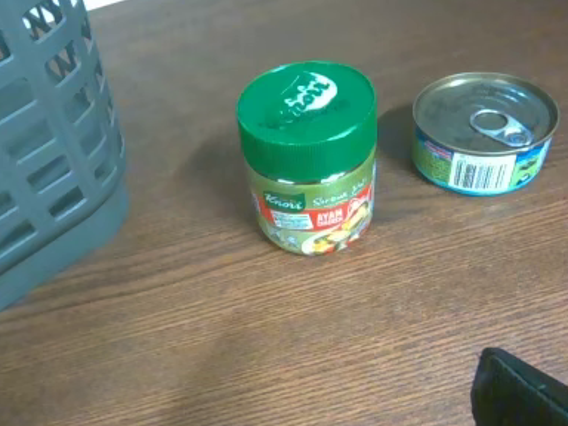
[request] Suppose you drive the end effector forward by 130 millimeters. Would you still come up short of the tin can at column 484, row 113?
[reply] Yes.
[request] How far is the tin can at column 484, row 113 displaced sideways from the gripper fingers?
[reply] I need to move sideways to line up with the tin can at column 484, row 113, and the move is 146 millimeters right.
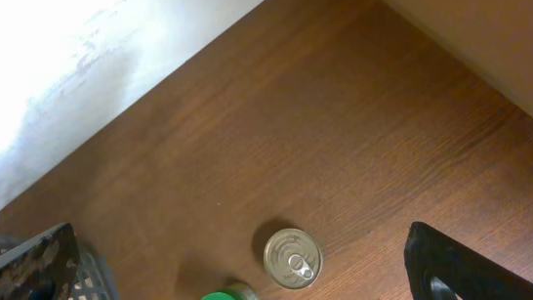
[request] Suppose you drive the end effector forward by 500 millimeters. Would you still come up short of the tin can at column 293, row 256?
[reply] No.
[request] How far is the tin can at column 293, row 256 displaced sideways from the gripper fingers?
[reply] I need to move sideways to line up with the tin can at column 293, row 256, and the move is 62 millimeters right.
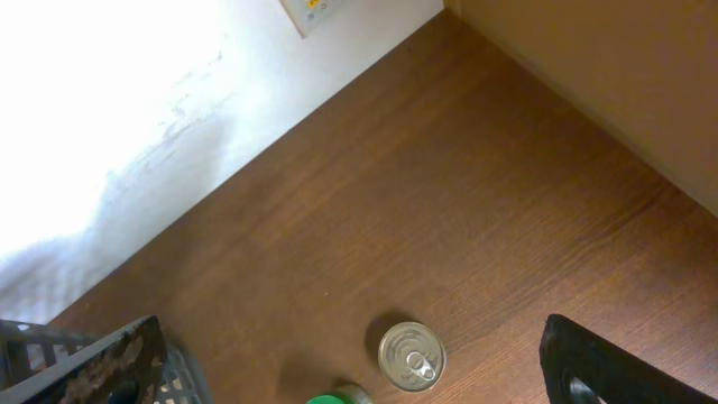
[request] Suppose you drive the end effector forward by 300 millimeters. Would you still come up short of the tin can at column 412, row 352?
[reply] No.
[request] How far is the tin can at column 412, row 352 displaced sideways from the gripper fingers?
[reply] I need to move sideways to line up with the tin can at column 412, row 352, and the move is 63 millimeters right.
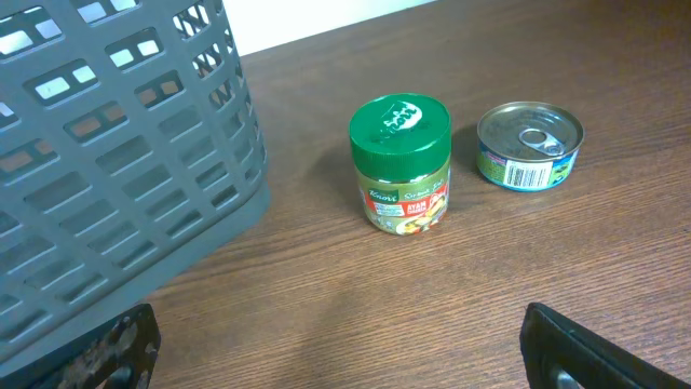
[request] Suppose you drive the end effector forward by 100 millimeters. Would you still come up short of the tin can at column 531, row 133?
[reply] Yes.
[request] How far is the tin can at column 531, row 133 displaced sideways from the gripper fingers?
[reply] I need to move sideways to line up with the tin can at column 531, row 133, and the move is 147 millimeters right.
